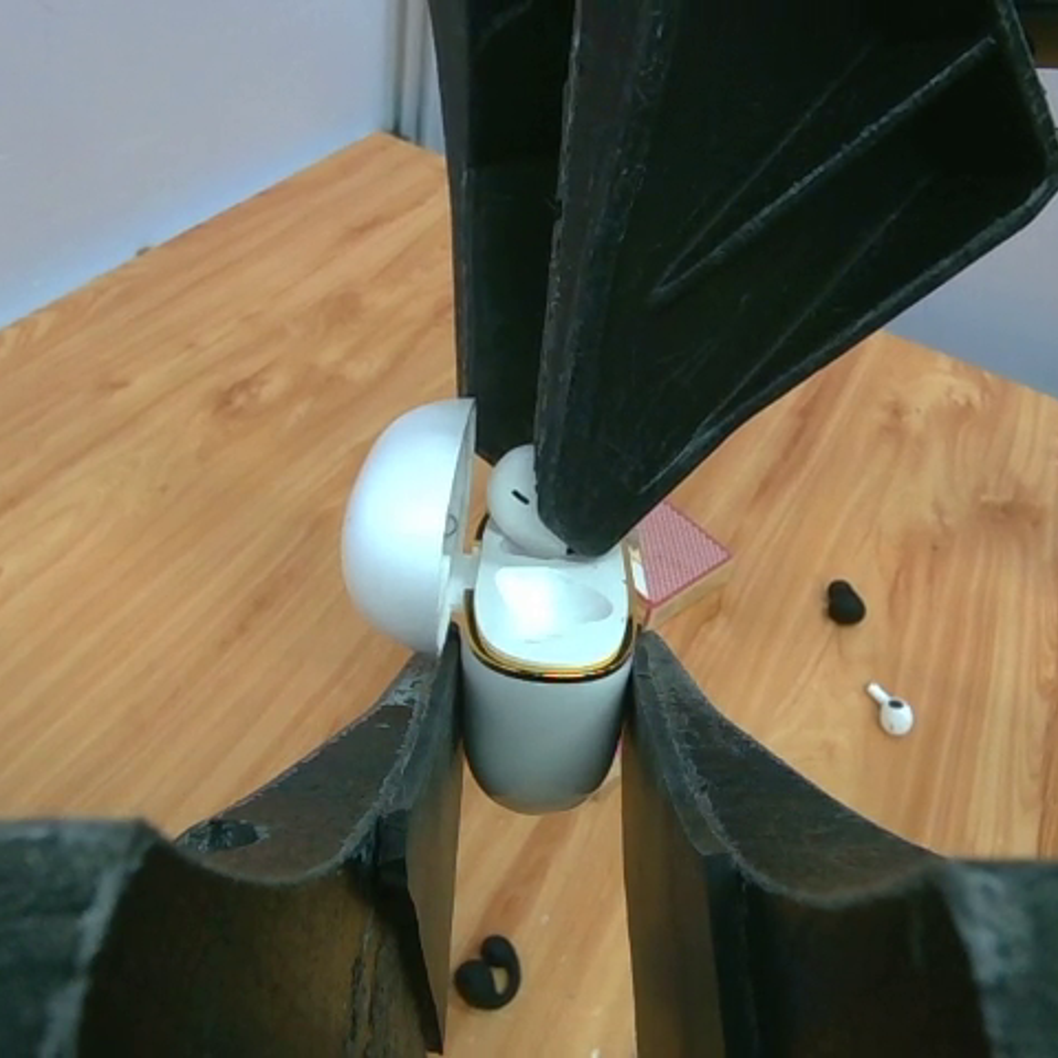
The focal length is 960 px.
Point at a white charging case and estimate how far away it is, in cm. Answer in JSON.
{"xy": [543, 611], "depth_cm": 11.9}
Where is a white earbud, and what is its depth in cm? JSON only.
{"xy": [510, 483], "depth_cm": 12.6}
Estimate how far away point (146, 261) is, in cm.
64.6
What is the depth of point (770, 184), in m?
0.113
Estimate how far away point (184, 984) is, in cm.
3.8
